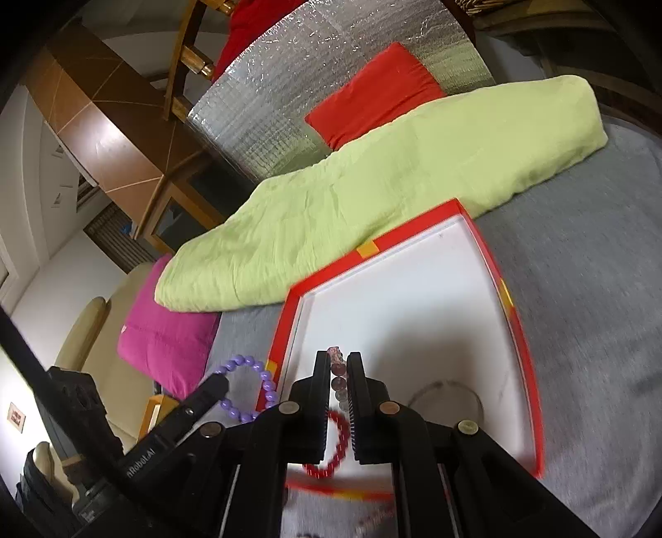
From where the camera stands, is the spot at column 186, row 180 or the spot at column 444, row 328 closer? Return JSON. -> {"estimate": "spot at column 444, row 328"}
How distant is the spot at column 165, row 261 from the spot at column 428, row 288? (in meters) Return JSON. -> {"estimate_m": 0.770}
How far would I have to move to get from the spot at column 444, row 328 to the spot at column 171, row 157 in a straight line? (in meters) Return JSON. -> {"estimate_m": 1.049}
What is the depth value of the spot at column 165, row 261? (in meters) Return JSON. -> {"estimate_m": 0.671}
Guess how far the spot at column 428, row 288 is from the lens. (in meters) Return JSON. -> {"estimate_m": 0.235}
